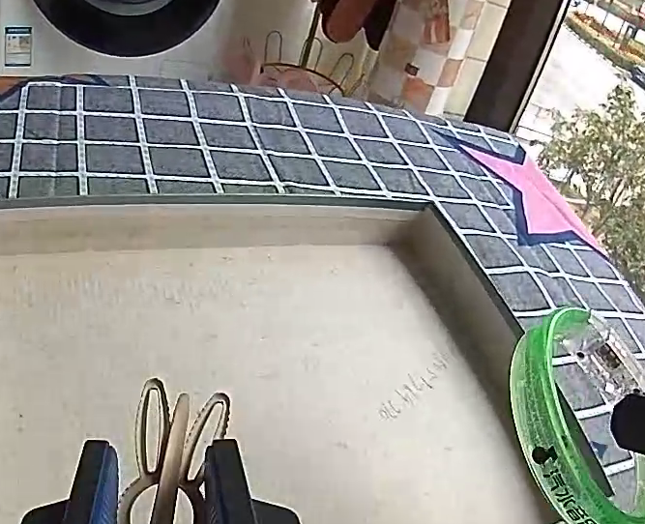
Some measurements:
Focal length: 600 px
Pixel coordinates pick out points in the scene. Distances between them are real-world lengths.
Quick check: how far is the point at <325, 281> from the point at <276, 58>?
Estimated: 130.7 cm.
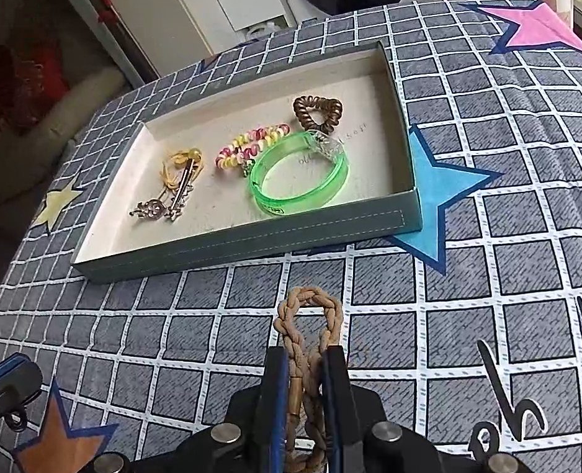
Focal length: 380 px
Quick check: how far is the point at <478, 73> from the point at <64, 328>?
Estimated: 45.3 cm.
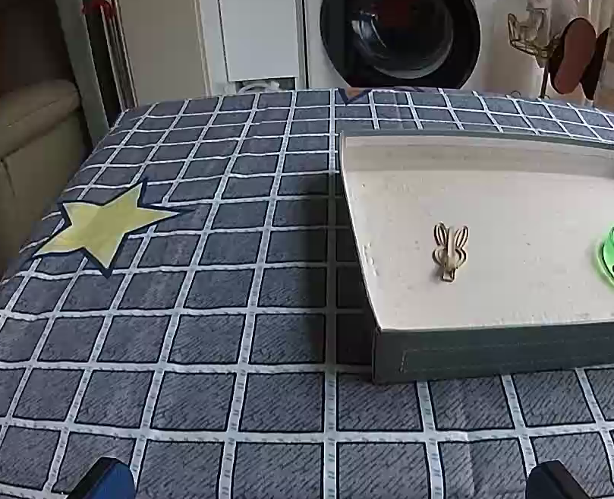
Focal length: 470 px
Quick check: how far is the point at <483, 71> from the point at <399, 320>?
Estimated: 143.0 cm.
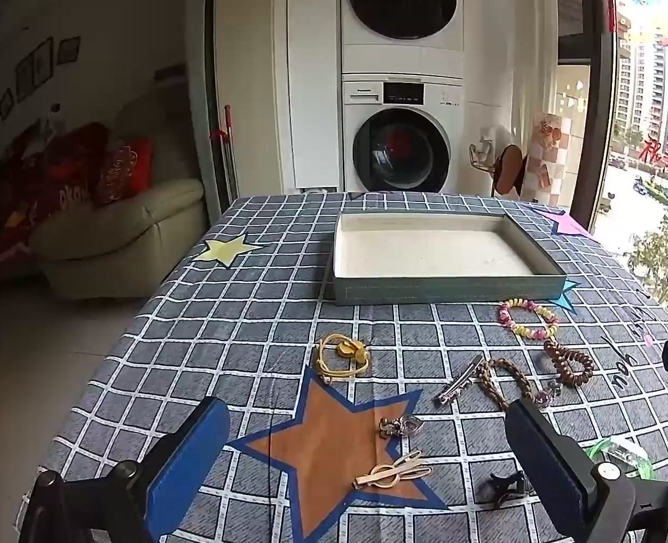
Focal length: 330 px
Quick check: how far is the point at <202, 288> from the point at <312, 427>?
Estimated: 26.9 cm.
